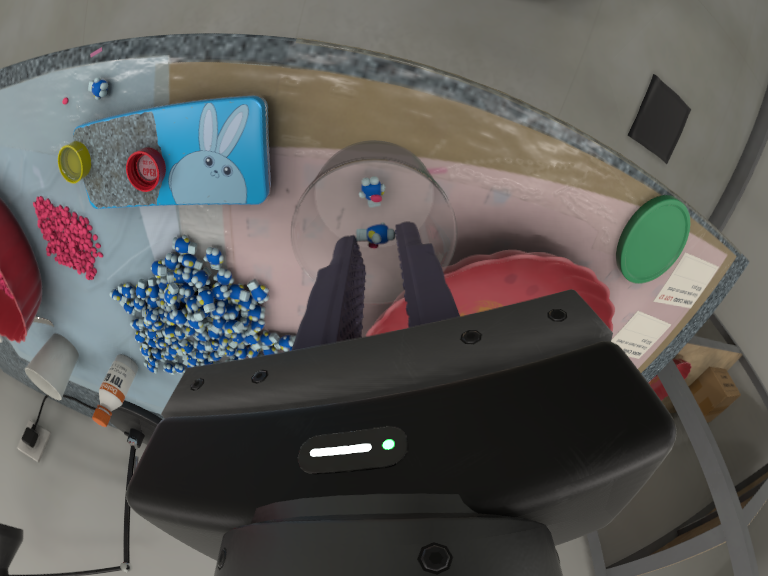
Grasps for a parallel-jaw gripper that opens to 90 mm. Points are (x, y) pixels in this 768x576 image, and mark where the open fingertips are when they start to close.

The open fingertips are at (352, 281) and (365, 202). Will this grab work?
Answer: No

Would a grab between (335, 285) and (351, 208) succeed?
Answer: No

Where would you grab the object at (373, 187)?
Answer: [[344, 180], [399, 194]]

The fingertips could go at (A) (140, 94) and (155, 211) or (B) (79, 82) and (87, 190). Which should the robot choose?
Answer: A

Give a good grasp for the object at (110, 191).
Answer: [[149, 91], [169, 210]]

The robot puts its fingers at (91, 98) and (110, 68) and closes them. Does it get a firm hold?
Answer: Yes

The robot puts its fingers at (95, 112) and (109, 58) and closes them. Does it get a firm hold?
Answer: No

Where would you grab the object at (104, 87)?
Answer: [[83, 85], [121, 88]]

